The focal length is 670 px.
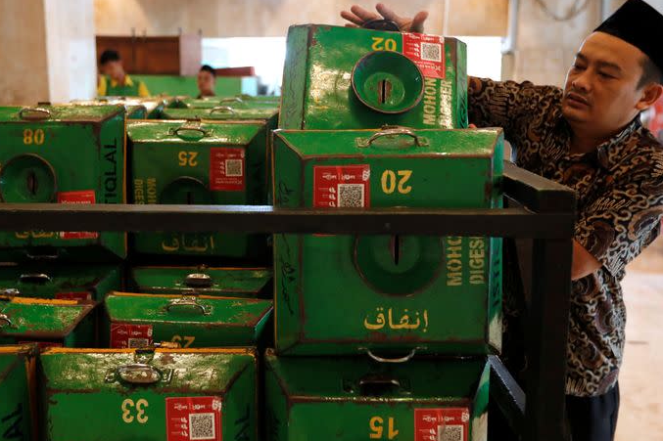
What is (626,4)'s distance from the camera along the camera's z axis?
1.67 metres

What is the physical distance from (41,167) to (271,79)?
14.1 meters

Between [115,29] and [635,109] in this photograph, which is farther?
[115,29]

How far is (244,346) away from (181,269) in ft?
1.55

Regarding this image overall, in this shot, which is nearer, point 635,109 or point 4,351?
point 4,351

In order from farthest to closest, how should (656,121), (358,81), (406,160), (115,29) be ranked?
1. (115,29)
2. (656,121)
3. (358,81)
4. (406,160)

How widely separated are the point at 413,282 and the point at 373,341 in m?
0.13

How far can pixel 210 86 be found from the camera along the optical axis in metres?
7.14

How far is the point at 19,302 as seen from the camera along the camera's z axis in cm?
148

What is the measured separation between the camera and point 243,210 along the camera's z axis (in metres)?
1.09

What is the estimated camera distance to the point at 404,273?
1.24 m

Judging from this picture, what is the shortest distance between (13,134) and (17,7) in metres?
3.82

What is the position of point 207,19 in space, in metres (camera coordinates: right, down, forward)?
(-2.75, -4.46, 14.78)

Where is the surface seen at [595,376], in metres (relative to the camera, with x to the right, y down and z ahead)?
(0.67, 0.40, 1.73)

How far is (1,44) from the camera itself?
497cm

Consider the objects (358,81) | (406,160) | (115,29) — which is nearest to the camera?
(406,160)

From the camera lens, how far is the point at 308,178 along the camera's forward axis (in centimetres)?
117

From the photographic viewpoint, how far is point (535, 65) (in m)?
12.8

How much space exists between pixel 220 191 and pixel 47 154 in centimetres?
45

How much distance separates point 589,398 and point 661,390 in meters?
2.25

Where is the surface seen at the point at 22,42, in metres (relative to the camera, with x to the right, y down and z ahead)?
(-2.32, -1.33, 4.98)

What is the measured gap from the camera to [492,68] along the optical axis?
15752 millimetres

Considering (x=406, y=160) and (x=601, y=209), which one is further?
(x=601, y=209)
